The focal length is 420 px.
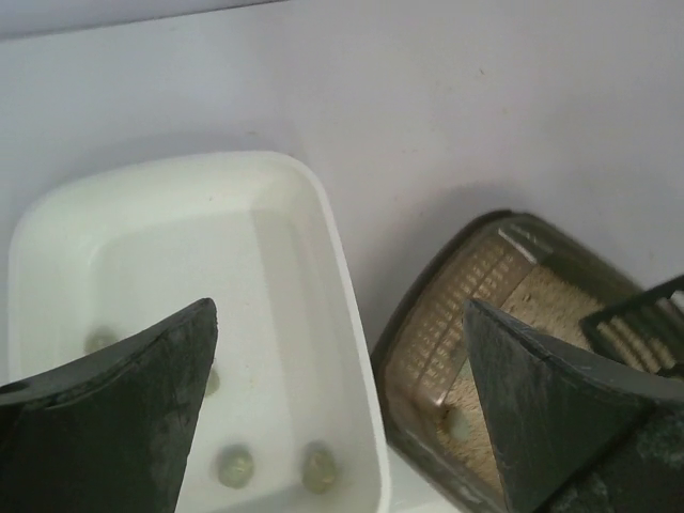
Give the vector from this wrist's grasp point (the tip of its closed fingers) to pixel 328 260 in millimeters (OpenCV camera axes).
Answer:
(-13, -16, 242)

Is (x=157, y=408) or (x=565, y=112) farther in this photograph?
(x=565, y=112)

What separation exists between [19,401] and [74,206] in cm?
37.4

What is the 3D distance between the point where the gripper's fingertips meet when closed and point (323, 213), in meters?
0.233

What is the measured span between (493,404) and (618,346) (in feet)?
0.887

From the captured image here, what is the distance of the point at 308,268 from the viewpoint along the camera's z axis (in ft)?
1.429

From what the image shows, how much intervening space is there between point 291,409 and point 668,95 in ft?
1.960

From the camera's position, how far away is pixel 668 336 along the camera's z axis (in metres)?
0.302

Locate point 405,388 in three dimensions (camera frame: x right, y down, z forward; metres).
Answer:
(0.051, 0.110, 0.348)

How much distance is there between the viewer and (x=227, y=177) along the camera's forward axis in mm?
408

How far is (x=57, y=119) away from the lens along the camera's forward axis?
452 millimetres

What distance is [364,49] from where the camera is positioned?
504mm

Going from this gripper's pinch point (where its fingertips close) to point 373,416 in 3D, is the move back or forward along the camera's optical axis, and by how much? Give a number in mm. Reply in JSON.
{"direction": "forward", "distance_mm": 188}

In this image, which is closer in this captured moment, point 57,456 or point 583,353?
point 57,456

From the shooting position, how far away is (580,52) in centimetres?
53.0

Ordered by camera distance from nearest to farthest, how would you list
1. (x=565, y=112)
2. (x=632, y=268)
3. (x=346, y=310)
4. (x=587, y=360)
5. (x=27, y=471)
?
(x=27, y=471) → (x=587, y=360) → (x=346, y=310) → (x=632, y=268) → (x=565, y=112)

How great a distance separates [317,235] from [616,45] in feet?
1.561

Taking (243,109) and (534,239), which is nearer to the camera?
(534,239)

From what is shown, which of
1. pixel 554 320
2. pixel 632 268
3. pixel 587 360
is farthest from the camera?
pixel 632 268

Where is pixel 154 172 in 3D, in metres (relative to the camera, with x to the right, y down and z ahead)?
(-0.175, -0.077, 0.379)

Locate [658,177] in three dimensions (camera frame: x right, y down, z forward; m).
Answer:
(0.380, -0.096, 0.498)

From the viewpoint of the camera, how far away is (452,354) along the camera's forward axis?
36.4 centimetres

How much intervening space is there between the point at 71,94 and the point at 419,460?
1.705 ft

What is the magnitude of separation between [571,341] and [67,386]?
45.4cm

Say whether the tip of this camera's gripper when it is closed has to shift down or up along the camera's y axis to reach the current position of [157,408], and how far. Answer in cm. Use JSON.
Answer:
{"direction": "down", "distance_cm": 1.9}

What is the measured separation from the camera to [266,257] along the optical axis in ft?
1.429

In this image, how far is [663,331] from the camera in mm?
304
